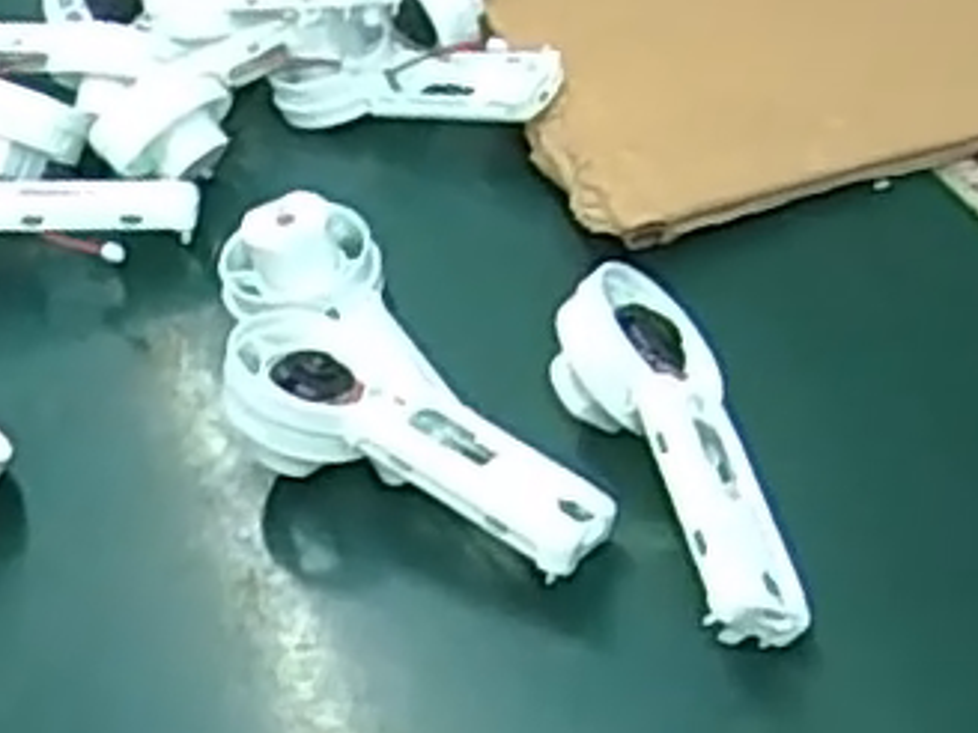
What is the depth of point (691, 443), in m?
0.335
